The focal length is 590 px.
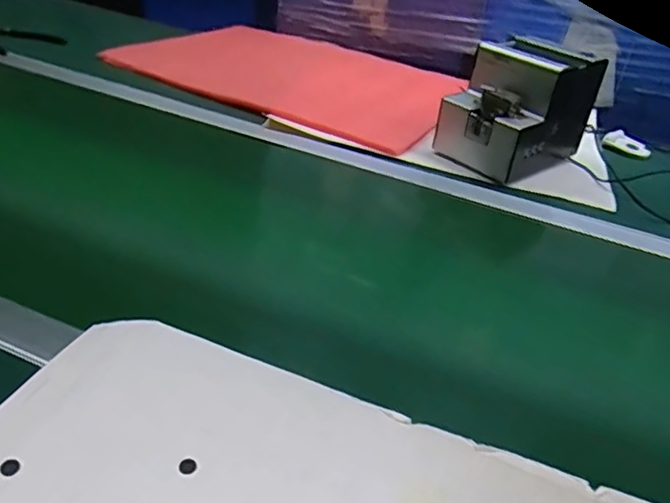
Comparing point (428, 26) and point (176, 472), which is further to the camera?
point (428, 26)

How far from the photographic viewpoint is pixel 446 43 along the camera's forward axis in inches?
43.48

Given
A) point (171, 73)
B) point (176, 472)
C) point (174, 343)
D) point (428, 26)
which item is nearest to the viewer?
point (176, 472)

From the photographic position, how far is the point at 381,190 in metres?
1.184

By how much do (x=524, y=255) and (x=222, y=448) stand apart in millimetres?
974

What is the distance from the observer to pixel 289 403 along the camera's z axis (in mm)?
404

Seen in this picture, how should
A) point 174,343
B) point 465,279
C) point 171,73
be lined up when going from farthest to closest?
point 465,279 > point 171,73 > point 174,343

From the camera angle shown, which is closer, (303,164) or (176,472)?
(176,472)

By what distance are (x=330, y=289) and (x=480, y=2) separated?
2.076 ft

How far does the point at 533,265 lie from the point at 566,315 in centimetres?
13.0

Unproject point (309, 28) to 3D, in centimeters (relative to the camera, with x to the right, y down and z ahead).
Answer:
(-5.0, -43.7, 115.0)

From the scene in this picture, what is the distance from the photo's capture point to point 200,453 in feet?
1.212

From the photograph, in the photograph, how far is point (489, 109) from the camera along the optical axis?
74.6cm

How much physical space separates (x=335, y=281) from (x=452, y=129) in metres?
0.547

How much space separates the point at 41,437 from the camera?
36.4 cm

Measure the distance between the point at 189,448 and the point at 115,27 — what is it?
2.877 feet

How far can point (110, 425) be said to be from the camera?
0.378 metres

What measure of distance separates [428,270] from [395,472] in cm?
89.4

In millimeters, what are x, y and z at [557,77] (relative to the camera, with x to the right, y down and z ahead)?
(271, -211, 713)

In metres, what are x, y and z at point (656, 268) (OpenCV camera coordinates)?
(0.642, 0.034, 1.171)

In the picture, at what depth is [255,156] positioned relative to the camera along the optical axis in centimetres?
129.4

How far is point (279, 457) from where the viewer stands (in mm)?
372

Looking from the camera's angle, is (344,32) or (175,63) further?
(344,32)
